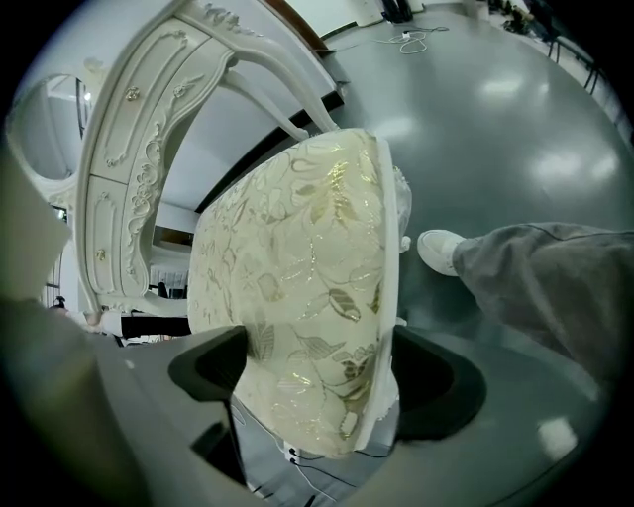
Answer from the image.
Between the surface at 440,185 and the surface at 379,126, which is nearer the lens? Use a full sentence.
Weighing the surface at 379,126 against the surface at 440,185 for camera distance, the nearer is the surface at 440,185.
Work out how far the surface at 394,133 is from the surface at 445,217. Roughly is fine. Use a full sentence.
The vector from the surface at 394,133 to the surface at 445,217 has a length of 38 cm.
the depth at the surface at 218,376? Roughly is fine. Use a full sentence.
The surface at 218,376 appears at a camera distance of 6 cm.
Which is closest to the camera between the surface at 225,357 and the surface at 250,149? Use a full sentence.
Of the surface at 250,149 and the surface at 225,357, the one nearer the lens is the surface at 225,357.
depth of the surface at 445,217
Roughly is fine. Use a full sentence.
The range from the camera to the surface at 445,217 is 35 cm.
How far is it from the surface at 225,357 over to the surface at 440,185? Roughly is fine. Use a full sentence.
The actual distance between the surface at 225,357 and the surface at 440,185 is close to 59 cm.
